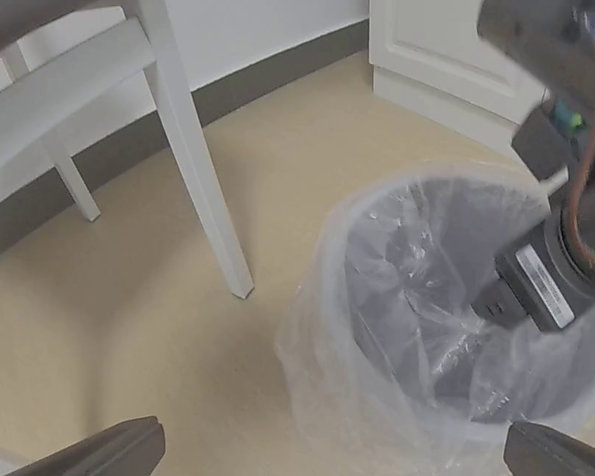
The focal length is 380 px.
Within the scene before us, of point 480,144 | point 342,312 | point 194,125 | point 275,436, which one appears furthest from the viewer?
point 480,144

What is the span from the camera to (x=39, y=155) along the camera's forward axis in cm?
62.8

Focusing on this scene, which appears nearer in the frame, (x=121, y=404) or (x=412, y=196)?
(x=412, y=196)

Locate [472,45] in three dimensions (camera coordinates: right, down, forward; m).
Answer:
(0.314, -0.356, 0.603)

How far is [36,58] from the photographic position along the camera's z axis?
0.552 m

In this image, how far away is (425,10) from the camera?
24.99 inches

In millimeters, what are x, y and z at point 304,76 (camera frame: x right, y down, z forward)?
(13, -442, 993)

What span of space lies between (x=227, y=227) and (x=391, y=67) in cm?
57.2

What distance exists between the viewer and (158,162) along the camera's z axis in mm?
794

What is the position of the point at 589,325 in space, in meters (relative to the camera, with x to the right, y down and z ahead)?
(0.217, 0.066, 0.231)

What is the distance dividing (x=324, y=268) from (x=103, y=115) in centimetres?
64.5

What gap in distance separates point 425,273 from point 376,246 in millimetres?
66

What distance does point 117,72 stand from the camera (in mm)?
260

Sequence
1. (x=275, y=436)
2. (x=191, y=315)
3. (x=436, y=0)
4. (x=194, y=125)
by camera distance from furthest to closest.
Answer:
(x=436, y=0) > (x=191, y=315) > (x=275, y=436) > (x=194, y=125)

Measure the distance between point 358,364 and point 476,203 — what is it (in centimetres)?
19.2

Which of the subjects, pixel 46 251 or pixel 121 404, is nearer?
pixel 121 404

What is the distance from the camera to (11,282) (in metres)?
0.613

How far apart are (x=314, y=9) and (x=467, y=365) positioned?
928 mm

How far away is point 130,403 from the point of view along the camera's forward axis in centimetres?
45.4

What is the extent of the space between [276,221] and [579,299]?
51.2cm

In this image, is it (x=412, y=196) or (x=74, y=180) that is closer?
(x=412, y=196)

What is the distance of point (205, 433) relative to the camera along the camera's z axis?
421mm

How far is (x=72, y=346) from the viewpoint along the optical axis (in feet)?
1.694
